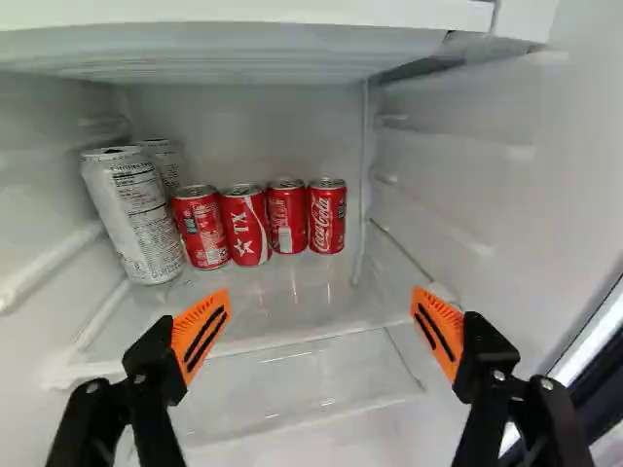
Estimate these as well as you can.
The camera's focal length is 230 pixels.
[request] The can located at (286, 219) — depth?
[reply] Roughly 323 mm from the viewpoint.
[request] What depth would a depth sensor at the camera report for pixel (280, 206)?
[reply] 314 mm from the camera.
[request] Depth reading at pixel (455, 52)?
[reply] That's 180 mm.
[request] what's the real distance pixel (514, 335) to the can located at (286, 219)
[reply] Approximately 275 mm.
[request] Report the depth value at pixel (133, 209).
[reply] Estimated at 245 mm.
[request] Please compute the straight-line distance between pixel (510, 155) and pixel (280, 206).
[reply] Around 245 mm.
